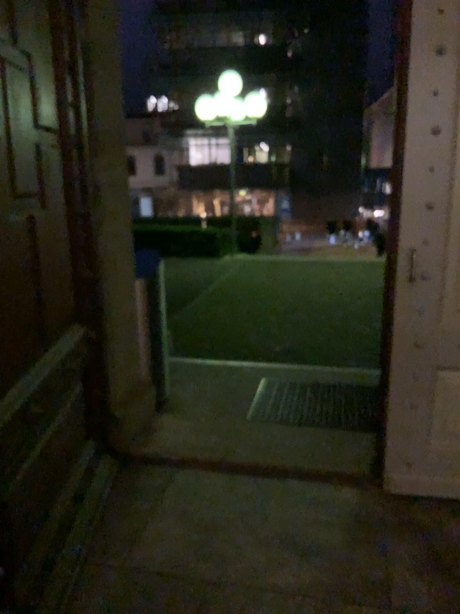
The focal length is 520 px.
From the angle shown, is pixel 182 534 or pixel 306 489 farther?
pixel 306 489

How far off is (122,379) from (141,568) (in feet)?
3.61

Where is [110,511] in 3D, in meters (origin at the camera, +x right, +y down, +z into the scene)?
(-0.56, 0.98, 2.43)

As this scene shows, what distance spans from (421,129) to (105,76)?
59.9 inches

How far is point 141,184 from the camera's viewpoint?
306 centimetres

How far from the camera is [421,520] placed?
2328 millimetres

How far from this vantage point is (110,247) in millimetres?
2719

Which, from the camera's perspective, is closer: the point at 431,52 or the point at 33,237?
the point at 33,237

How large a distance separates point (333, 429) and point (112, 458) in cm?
129

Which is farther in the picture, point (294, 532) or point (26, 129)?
point (294, 532)

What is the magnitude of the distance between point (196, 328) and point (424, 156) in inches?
120

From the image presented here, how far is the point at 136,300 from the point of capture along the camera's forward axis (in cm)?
317

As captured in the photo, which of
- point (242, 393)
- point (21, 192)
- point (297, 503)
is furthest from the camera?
point (242, 393)

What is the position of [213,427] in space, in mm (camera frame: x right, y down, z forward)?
(-98, 785, 3227)

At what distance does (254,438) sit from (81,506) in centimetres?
111

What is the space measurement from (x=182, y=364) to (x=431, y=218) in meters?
2.61

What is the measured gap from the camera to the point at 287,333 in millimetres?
4562

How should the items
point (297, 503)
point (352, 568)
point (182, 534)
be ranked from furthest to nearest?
point (297, 503), point (182, 534), point (352, 568)

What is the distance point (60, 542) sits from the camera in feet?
6.48

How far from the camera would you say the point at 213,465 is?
2.78 meters

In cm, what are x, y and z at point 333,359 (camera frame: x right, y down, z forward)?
(86, 49, 428)

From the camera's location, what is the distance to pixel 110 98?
104 inches

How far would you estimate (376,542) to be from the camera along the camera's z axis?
7.19ft
